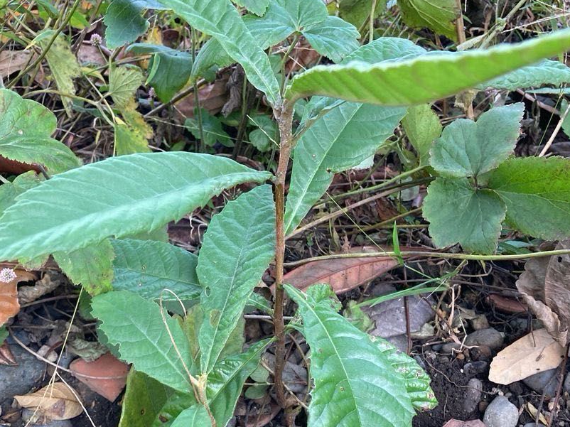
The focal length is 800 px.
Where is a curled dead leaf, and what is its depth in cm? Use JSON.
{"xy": [526, 357], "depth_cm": 63.9}
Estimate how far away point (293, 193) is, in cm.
55.2
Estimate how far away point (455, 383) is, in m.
0.64
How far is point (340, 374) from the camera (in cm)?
47.5
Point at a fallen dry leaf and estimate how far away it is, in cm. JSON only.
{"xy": [342, 271], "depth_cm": 66.6}
